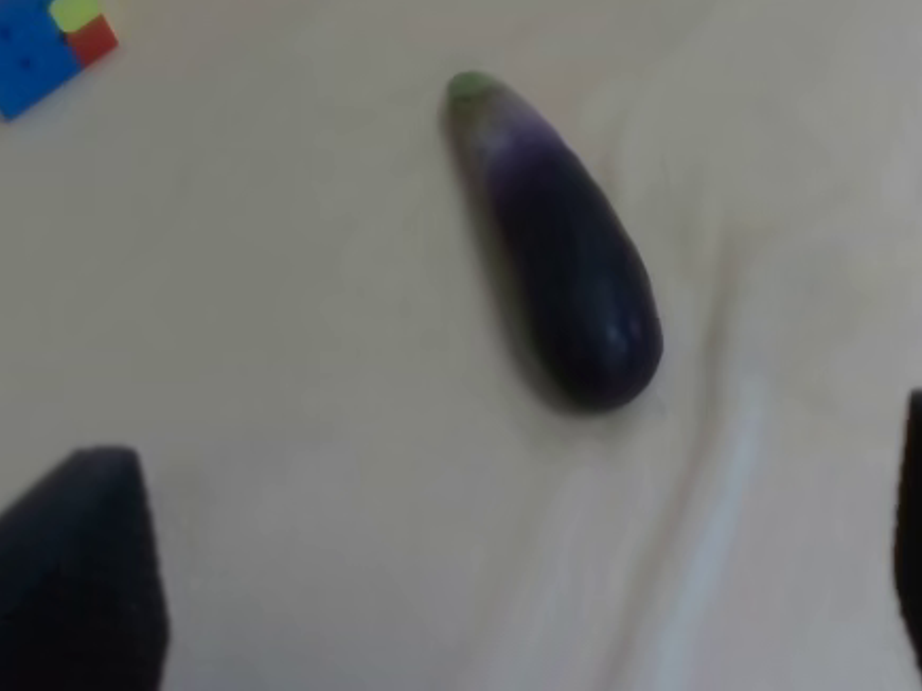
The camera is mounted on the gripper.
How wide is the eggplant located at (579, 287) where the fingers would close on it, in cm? 4.0
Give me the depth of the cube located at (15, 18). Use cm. 49.1
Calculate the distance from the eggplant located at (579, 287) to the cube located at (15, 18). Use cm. 24.7
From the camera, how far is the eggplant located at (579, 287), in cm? 41.4
